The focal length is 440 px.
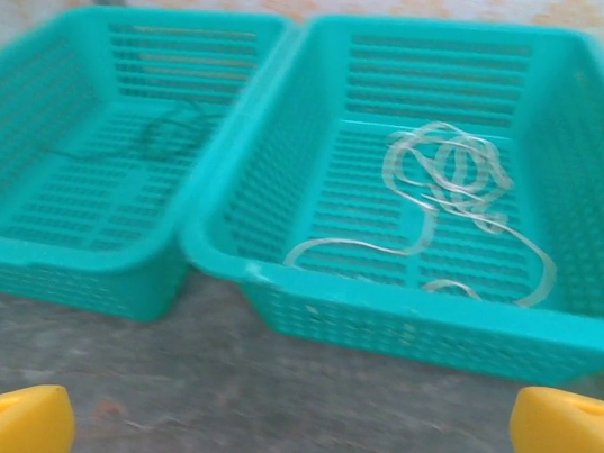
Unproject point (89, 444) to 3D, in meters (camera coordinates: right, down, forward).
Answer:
(-0.124, 0.127, 0.247)

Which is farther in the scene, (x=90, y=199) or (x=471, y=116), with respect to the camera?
(x=471, y=116)

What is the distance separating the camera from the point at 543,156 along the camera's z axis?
400 mm

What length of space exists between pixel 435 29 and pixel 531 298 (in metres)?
0.27

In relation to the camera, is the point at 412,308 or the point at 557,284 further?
the point at 557,284

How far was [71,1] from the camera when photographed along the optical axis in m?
0.49

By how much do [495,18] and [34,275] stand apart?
0.48m

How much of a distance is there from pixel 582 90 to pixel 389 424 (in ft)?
1.02

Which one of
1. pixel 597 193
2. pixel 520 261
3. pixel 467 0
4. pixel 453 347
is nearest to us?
pixel 453 347

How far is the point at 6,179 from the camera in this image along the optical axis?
394mm

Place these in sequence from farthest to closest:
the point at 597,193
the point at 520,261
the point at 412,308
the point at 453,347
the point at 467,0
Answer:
the point at 467,0 > the point at 520,261 > the point at 597,193 > the point at 453,347 > the point at 412,308

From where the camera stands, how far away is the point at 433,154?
1.463 feet

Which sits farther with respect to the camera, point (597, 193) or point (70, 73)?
point (70, 73)

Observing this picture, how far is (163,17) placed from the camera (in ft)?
1.54

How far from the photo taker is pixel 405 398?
0.877 feet

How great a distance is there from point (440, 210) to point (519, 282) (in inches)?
3.54

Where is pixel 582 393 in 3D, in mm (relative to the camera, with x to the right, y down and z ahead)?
(171, 102, 269)

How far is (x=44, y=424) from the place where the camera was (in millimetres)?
82

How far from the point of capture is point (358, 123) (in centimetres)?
48.9

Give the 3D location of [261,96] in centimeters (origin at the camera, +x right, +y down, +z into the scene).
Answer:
(-3.0, -9.6, 33.0)

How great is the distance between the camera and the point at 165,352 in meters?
0.29

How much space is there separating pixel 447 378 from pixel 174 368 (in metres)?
0.17

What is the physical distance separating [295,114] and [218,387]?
22.7cm
